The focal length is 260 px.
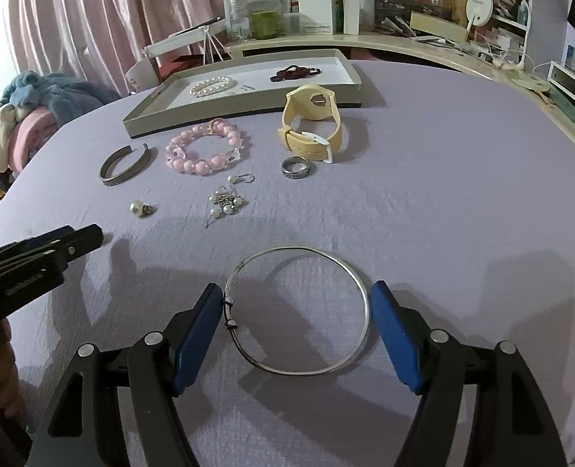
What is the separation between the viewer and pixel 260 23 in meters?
0.575

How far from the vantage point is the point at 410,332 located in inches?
2.89

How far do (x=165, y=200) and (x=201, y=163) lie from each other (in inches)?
1.68

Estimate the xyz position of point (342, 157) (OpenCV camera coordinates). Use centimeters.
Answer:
(4.4, -6.1, 19.8)

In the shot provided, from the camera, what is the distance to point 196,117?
261mm

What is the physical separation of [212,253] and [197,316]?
7.2 cm

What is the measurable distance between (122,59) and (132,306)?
1272mm

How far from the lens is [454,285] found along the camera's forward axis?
122 mm

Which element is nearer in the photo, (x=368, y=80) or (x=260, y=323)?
(x=260, y=323)

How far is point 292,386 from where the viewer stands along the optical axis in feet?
0.344

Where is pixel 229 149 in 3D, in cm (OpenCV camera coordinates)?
(-5.4, -7.7, 22.3)

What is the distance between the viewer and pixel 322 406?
0.097 meters

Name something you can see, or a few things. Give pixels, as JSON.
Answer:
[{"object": "ring", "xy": [296, 167]}, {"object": "bangle", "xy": [300, 310]}, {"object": "watch", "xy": [312, 128]}]

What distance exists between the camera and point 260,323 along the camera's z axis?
12.6 centimetres

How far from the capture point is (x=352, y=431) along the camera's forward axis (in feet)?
0.287

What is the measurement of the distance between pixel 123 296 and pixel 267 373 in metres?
0.107

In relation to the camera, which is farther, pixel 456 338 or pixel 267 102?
pixel 267 102

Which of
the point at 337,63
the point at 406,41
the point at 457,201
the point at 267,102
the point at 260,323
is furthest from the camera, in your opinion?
the point at 406,41
